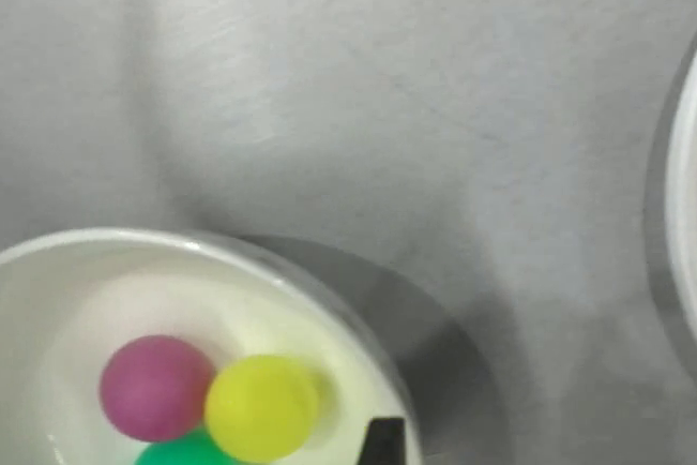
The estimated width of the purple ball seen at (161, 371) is 37 millimeters.
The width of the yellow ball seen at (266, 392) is 39 millimeters.
